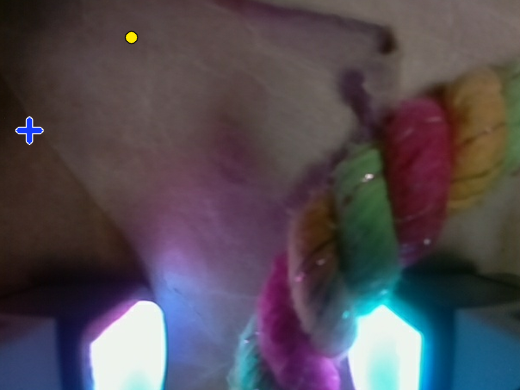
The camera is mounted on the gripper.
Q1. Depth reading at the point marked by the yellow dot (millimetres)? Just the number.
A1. 70

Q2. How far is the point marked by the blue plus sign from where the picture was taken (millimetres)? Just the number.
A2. 71

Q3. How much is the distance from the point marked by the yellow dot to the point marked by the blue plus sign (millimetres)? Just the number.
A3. 38

